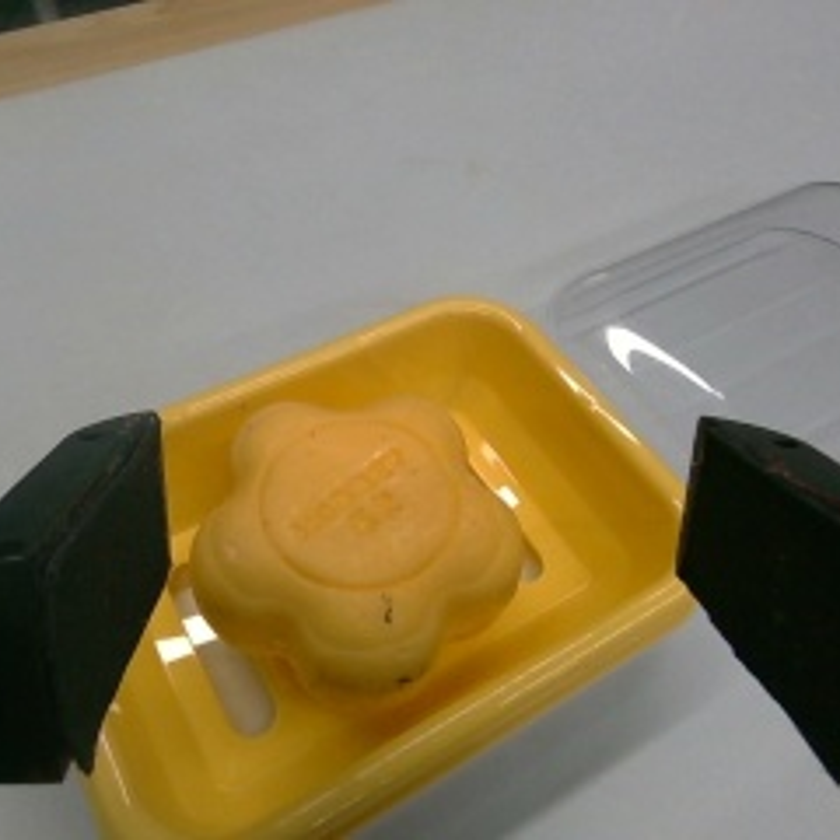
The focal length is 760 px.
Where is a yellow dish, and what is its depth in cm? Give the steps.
Location: (232, 761)
Edge pixels: (276, 368), (437, 771)
Size in pixels = sqrt((437 - 276)^2 + (771 - 368)^2) = 434 px
Physical size: about 9.1 cm
Distance = focal length * physical size / size in pixels = 760 * 9.1 / 434 = 15.9 cm
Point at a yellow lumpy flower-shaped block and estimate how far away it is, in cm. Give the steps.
Location: (358, 554)
Edge pixels: (194, 546), (523, 546)
Size in pixels = 523 - 194 = 329 px
Physical size: about 6.3 cm
Distance = focal length * physical size / size in pixels = 760 * 6.3 / 329 = 14.6 cm
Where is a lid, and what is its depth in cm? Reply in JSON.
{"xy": [806, 323], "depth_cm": 24.1}
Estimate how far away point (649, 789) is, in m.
0.160
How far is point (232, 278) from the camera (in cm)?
24.5
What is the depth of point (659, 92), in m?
0.316
